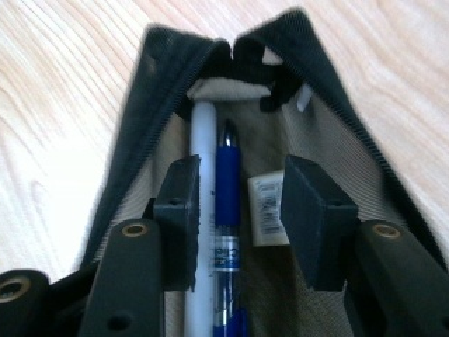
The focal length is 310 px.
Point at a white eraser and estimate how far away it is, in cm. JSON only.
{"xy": [264, 186], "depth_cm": 15.1}
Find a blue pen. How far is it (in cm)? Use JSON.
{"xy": [229, 313], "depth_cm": 13.0}
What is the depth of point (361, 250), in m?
0.066
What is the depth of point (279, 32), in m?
0.105
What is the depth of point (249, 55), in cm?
12.7
